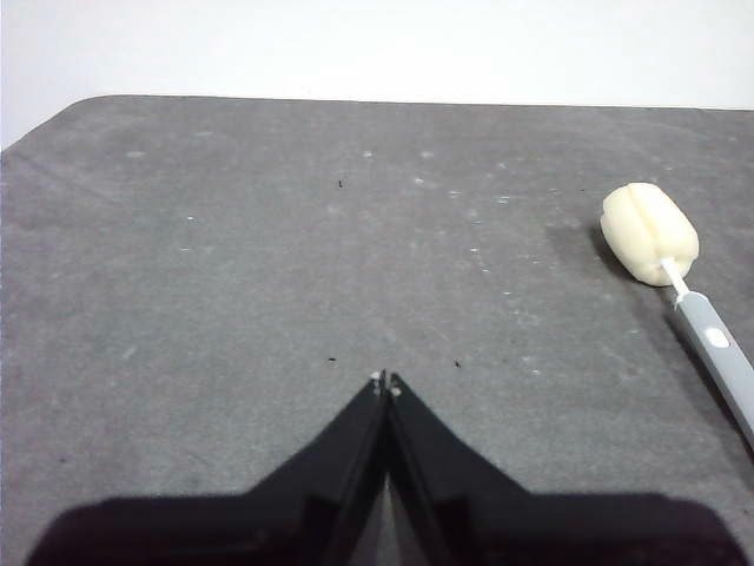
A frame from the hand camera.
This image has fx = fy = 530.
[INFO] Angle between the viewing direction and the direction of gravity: 55 deg
